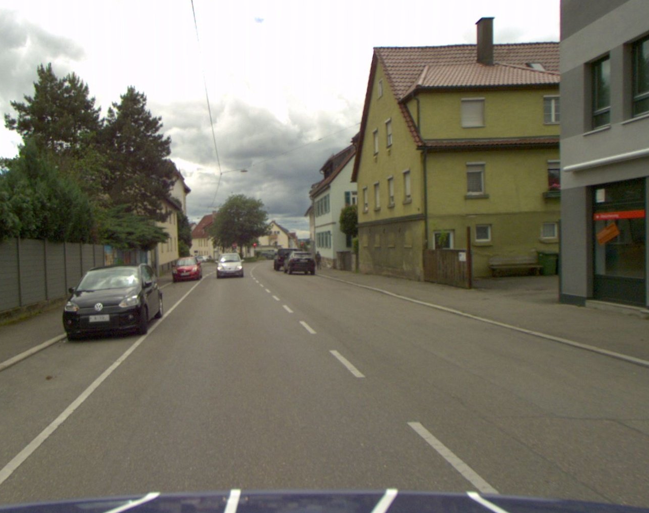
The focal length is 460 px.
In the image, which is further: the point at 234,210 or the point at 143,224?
the point at 234,210

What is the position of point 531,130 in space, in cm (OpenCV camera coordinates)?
(855, -542, 2208)

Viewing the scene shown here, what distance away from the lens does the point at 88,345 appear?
855 centimetres

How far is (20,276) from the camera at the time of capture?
1076 cm

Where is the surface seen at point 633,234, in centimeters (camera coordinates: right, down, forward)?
(710, -52, 1267)

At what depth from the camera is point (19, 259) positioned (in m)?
10.8

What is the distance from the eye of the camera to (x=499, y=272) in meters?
21.7

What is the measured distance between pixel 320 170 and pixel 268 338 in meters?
37.0

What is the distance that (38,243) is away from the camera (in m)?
12.2

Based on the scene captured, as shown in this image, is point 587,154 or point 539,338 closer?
point 539,338

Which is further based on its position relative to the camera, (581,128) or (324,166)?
(324,166)

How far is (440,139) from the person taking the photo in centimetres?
2123

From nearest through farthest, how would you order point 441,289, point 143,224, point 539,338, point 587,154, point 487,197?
point 539,338 → point 587,154 → point 441,289 → point 487,197 → point 143,224

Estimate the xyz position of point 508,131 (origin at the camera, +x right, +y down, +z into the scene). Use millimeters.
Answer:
(7538, -5352, 21854)

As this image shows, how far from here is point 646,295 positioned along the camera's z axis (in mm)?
11145

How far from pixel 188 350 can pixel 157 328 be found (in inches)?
114

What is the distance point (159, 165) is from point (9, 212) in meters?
18.0

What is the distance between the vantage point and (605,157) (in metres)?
11.8

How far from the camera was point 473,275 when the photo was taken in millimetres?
17566

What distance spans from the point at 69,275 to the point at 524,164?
19234 mm

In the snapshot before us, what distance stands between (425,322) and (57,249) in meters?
11.2

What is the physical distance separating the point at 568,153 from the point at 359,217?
17.9 metres

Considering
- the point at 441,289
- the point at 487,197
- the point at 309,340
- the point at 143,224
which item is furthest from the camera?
the point at 143,224
